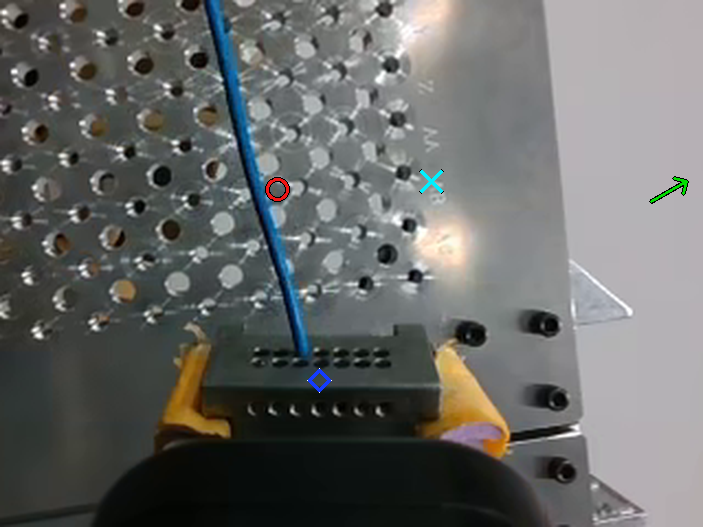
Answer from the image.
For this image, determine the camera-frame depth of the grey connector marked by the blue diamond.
4.4 inches

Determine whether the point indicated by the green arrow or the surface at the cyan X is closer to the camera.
the surface at the cyan X

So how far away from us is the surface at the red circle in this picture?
9.7 inches

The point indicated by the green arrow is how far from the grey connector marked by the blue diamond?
9.6 inches

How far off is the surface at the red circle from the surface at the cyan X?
2.3 inches

